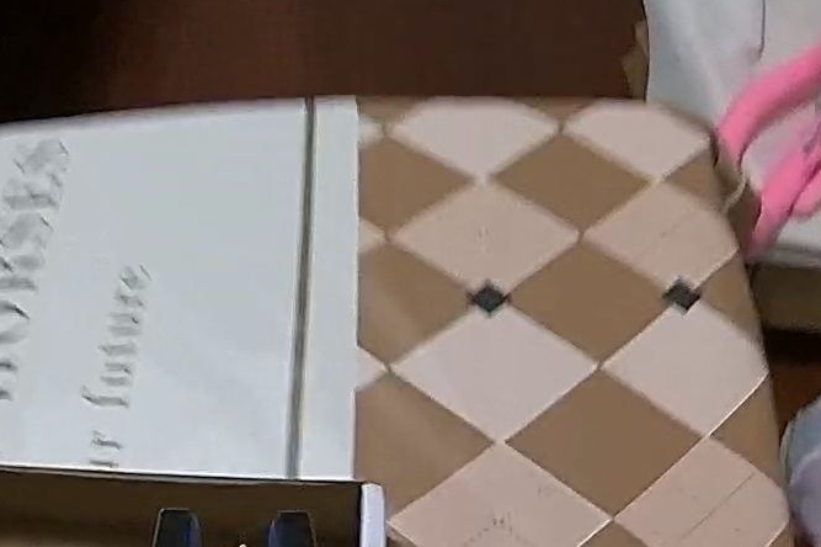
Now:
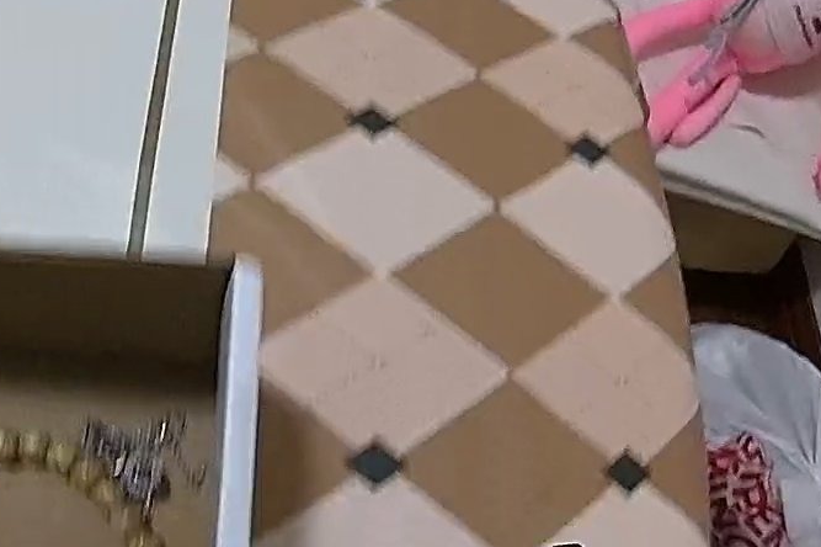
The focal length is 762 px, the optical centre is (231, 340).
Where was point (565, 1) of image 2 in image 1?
[658, 142]
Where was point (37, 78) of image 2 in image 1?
[197, 283]
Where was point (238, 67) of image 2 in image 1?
[369, 259]
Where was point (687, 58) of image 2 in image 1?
[800, 124]
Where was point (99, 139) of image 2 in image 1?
[255, 339]
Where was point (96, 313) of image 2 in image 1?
[262, 511]
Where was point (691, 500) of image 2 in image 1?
out of view
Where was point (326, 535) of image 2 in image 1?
out of view
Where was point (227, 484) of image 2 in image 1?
out of view
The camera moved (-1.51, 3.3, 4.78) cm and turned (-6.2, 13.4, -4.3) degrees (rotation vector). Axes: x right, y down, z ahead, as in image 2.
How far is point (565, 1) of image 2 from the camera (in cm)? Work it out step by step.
Match in image 1: (658, 142)
Lens distortion: too large to triangulate
Depth by eye ≈ 28.7 cm
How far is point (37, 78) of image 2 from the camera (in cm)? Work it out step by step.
Match in image 1: (197, 283)
Lens distortion: too large to triangulate
Depth by eye ≈ 25.9 cm
